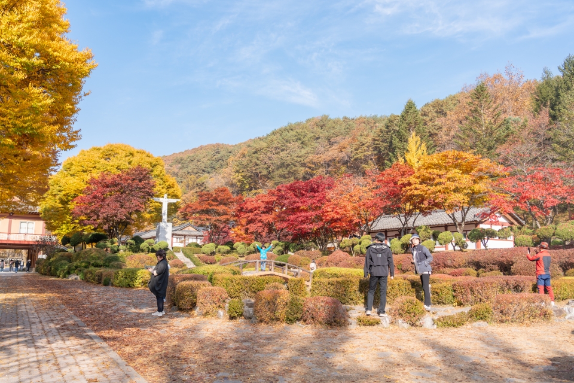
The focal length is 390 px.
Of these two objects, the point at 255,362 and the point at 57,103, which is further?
the point at 57,103

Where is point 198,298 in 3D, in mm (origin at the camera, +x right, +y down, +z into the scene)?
(-2023, 2432, 8922)

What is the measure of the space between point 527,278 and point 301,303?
5953 mm

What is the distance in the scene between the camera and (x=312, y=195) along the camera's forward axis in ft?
86.0

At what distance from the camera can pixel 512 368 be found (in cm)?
483

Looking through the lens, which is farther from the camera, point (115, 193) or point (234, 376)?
point (115, 193)

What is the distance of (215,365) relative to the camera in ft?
16.5

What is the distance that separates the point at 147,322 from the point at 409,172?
1908cm

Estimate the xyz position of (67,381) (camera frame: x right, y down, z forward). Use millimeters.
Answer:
(-2387, 2063, 4254)

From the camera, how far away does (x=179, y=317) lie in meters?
8.78

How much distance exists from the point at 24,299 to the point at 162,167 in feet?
105

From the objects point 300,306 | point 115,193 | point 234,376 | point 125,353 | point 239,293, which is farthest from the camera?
point 115,193

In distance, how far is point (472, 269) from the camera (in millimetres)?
14305

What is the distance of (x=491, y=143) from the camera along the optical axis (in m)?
33.8

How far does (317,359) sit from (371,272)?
9.54ft

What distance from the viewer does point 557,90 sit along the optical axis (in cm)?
3969

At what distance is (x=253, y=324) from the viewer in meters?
7.89

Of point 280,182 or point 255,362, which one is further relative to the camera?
point 280,182

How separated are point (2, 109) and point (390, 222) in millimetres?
29247

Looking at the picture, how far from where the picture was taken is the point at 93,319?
8336 mm

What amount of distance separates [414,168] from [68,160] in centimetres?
3177

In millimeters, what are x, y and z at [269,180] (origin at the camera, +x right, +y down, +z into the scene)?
(-2224, -1444, 51094)

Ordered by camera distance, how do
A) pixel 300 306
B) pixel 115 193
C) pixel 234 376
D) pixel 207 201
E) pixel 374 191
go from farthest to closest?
pixel 207 201 > pixel 115 193 > pixel 374 191 > pixel 300 306 > pixel 234 376
